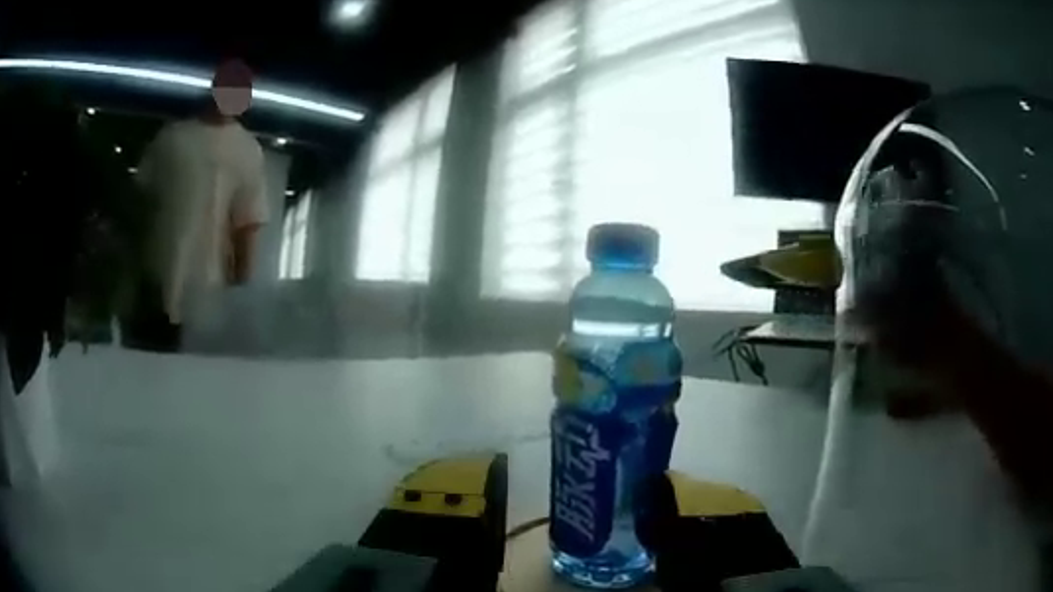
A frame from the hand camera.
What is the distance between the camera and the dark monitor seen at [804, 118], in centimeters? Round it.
88 centimeters.
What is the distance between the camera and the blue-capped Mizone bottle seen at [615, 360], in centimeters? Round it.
20 centimeters.
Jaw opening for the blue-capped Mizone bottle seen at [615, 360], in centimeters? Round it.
6 centimeters.
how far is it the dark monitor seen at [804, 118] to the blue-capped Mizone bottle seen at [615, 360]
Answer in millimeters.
964 millimeters.
